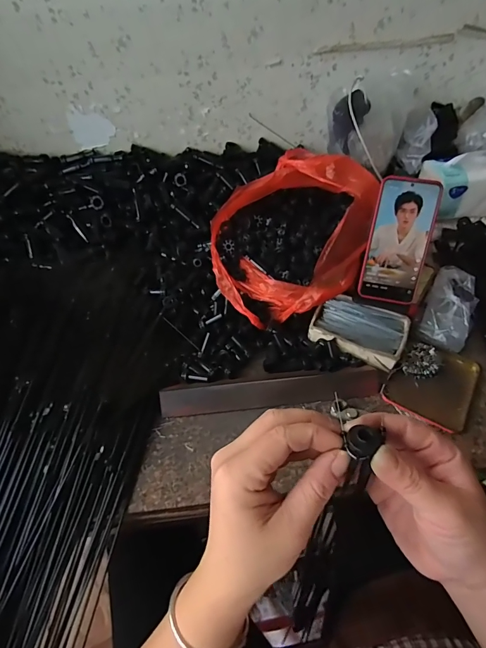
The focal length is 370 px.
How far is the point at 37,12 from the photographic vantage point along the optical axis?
1.886 feet

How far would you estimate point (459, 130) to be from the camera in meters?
0.703

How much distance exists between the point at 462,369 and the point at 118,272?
1.762 ft

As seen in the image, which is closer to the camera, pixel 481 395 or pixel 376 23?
pixel 481 395

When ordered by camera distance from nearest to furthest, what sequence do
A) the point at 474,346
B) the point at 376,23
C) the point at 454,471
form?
the point at 454,471 < the point at 474,346 < the point at 376,23

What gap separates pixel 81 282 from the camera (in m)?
0.586

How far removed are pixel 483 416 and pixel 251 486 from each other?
40.6cm

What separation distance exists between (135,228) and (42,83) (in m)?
0.290

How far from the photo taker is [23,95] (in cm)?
65.5

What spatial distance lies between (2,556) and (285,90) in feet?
2.708

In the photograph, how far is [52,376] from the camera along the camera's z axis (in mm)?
479

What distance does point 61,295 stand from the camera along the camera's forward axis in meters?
0.563

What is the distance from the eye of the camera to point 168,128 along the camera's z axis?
2.389ft

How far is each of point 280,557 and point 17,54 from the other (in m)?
0.804

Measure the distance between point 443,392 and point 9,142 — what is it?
2.847 ft

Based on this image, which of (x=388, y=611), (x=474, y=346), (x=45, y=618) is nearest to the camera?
(x=45, y=618)

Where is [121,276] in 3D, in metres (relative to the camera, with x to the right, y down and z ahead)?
(-0.196, -0.077, 0.597)

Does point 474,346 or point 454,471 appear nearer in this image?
point 454,471

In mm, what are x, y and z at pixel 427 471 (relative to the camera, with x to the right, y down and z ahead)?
(119, 95, 239)

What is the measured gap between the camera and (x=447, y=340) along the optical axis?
0.514 m

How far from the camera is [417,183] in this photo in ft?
1.592

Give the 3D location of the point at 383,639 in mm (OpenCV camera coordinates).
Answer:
(171, 384, 450)

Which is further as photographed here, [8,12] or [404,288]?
[8,12]
